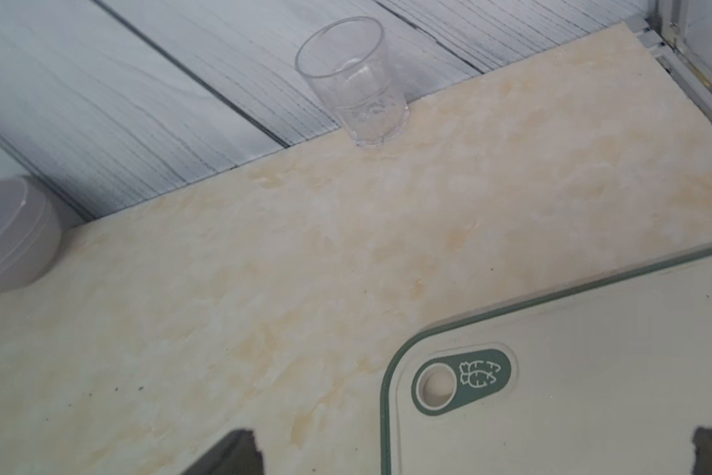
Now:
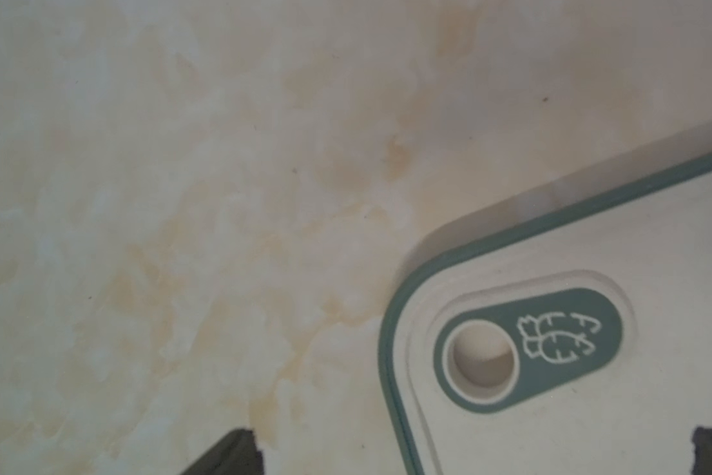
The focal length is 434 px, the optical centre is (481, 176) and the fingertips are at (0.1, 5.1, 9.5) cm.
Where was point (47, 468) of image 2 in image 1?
[144, 460]
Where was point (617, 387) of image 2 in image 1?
[506, 403]
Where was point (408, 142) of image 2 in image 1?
[424, 282]
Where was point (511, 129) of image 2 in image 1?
[474, 277]
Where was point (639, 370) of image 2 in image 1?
[518, 395]
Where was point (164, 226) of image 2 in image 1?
[286, 314]
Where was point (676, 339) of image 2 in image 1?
[539, 378]
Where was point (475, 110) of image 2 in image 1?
[459, 269]
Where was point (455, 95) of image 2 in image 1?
[451, 263]
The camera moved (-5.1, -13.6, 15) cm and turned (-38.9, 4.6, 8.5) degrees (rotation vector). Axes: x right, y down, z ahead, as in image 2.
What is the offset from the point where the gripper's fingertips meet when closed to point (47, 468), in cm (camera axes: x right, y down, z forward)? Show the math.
Match in image 1: (144, 460)
Lens distortion: small
Corrected for the turn = (144, 460) rotated by (38.9, -4.6, -8.5) degrees = (178, 180)
Disparity in y = 180 - 468 = -288 px
Pixels from centre = 180 - 176 = 4 px
Depth = (focal length * move down - pixels from centre * move ahead) / disparity = (434 * (-13.6) - 4 * 15) / (-288) = (-5902.4 - 60) / (-288) = -5962.4 / (-288) = 20.7 cm
Right of the camera ~ -20.8 cm
Down from the camera ~ 13.0 cm
Offset = (right, down, depth) - fingertips = (-20.8, 13.0, 20.7) - (0.1, 5.1, 9.5) = (-20.9, 7.9, 11.2) cm
If I closed now, would that point be between the fingertips? no
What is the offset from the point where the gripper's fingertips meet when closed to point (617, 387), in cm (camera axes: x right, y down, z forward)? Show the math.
Match in image 1: (506, 403)
Lens distortion: small
Corrected for the turn = (506, 403) rotated by (38.9, -4.6, -8.5) degrees = (478, 87)
Disparity in y = 87 - 387 = -300 px
Pixels from centre = 87 - 176 = -89 px
Depth = (focal length * move down - pixels from centre * move ahead) / disparity = (434 * (-13.6) - (-89) * 15) / (-300) = (-5902.4 - (-1335)) / (-300) = -4567.4 / (-300) = 15.2 cm
Right of the camera ~ 4.8 cm
Down from the camera ~ 6.9 cm
Offset = (right, down, depth) - fingertips = (4.8, 6.9, 15.2) - (0.1, 5.1, 9.5) = (4.7, 1.8, 5.7) cm
If I closed now, would that point be between the fingertips? no
